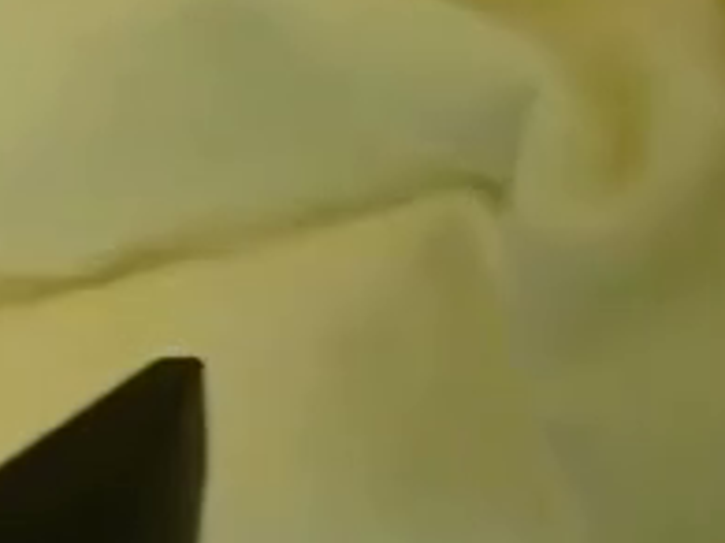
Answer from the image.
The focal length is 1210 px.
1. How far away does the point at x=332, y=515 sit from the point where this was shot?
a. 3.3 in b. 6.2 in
b
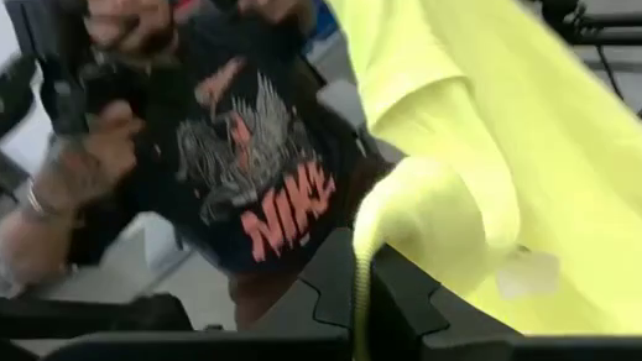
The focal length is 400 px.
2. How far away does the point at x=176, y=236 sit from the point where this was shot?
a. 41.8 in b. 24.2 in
a
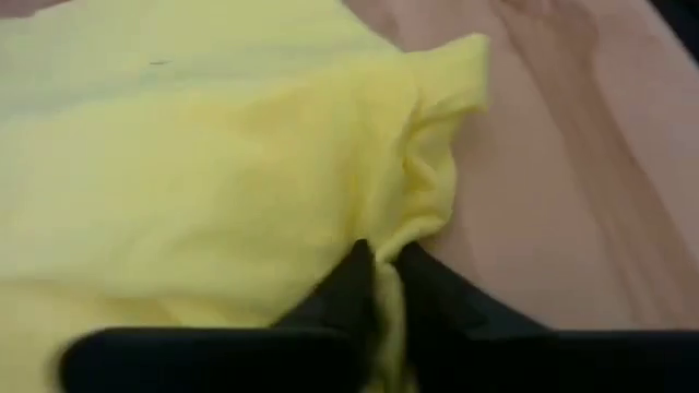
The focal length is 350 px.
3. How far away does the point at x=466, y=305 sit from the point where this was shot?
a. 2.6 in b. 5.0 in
a
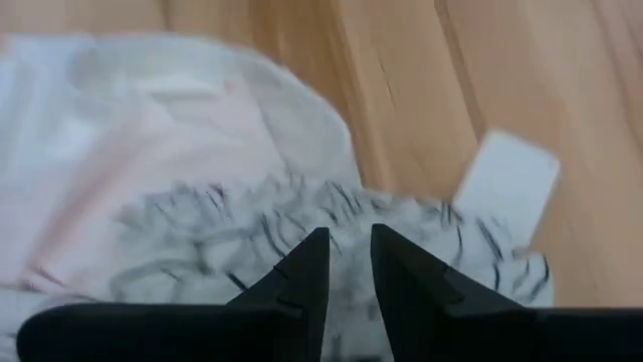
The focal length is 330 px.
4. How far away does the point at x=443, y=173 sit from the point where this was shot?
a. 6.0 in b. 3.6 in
a
